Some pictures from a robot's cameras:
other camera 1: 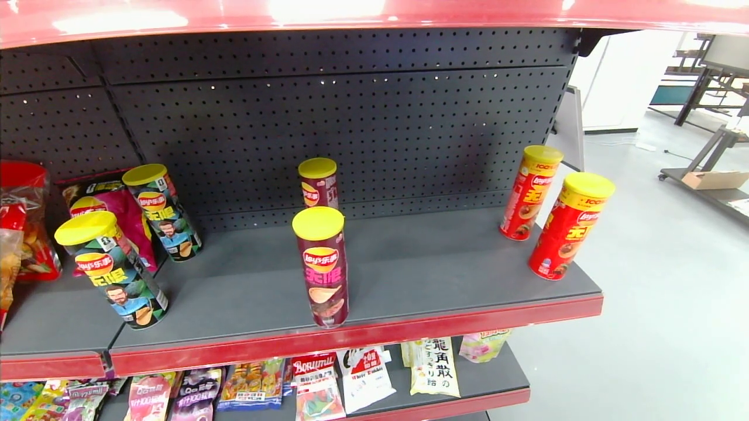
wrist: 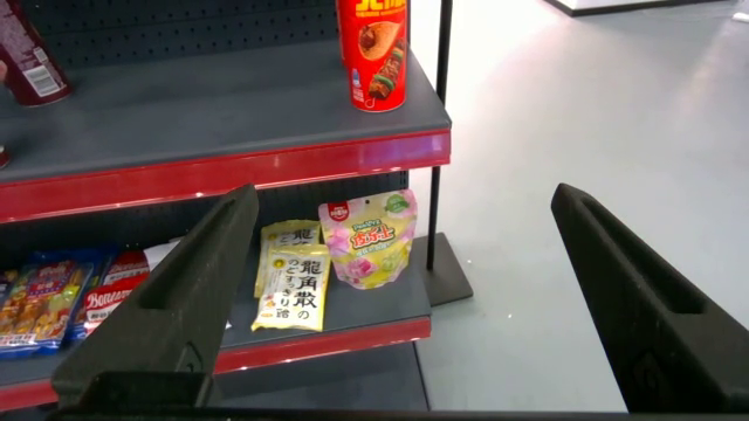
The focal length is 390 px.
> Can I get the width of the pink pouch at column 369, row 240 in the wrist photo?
Around 16.4 cm across.
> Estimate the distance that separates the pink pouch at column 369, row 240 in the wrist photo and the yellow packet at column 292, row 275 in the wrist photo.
Best guess: 19.8 cm.
